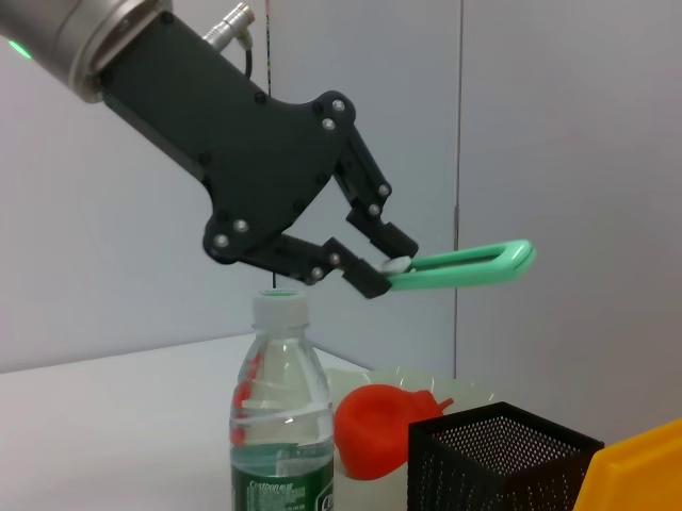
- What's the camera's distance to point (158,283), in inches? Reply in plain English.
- Along the camera's viewing axis, point (158,283) is 35.7 inches out.
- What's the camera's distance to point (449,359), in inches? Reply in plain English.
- Along the camera's viewing axis, point (449,359) is 27.0 inches out.
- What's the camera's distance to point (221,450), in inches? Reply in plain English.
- Along the camera's viewing axis, point (221,450) is 22.7 inches out.
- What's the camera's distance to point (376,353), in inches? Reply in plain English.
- Along the camera's viewing axis, point (376,353) is 31.3 inches out.
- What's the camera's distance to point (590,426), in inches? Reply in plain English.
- Along the camera's viewing axis, point (590,426) is 21.6 inches out.
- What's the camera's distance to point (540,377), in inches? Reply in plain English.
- Along the camera's viewing axis, point (540,377) is 23.1 inches out.
